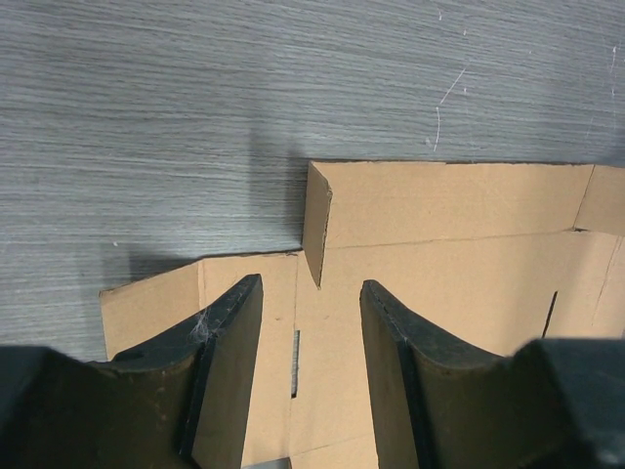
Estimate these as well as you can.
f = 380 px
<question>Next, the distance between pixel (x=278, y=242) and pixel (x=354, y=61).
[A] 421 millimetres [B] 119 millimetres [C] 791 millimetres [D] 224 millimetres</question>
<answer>B</answer>
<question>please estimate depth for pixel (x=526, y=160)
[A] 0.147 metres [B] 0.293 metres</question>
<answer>B</answer>
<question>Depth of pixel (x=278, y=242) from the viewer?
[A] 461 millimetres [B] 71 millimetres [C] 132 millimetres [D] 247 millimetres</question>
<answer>D</answer>
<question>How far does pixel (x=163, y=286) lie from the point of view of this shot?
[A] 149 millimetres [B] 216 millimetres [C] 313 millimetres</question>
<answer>B</answer>
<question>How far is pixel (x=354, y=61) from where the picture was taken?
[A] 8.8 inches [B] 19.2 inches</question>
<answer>A</answer>
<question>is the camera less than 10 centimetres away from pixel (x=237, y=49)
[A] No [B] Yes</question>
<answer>A</answer>
